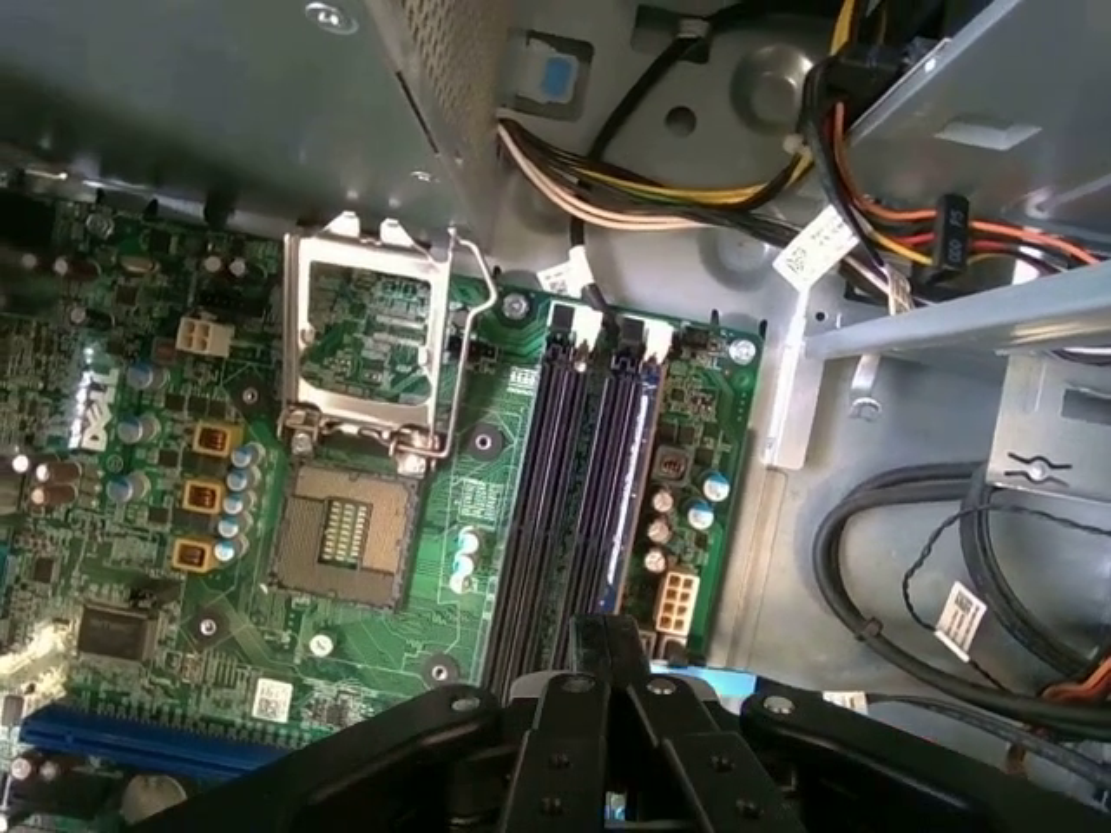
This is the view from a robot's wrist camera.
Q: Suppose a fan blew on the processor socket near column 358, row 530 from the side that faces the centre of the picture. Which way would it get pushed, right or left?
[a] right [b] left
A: b
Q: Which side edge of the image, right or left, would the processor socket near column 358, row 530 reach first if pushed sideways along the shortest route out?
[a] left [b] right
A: a
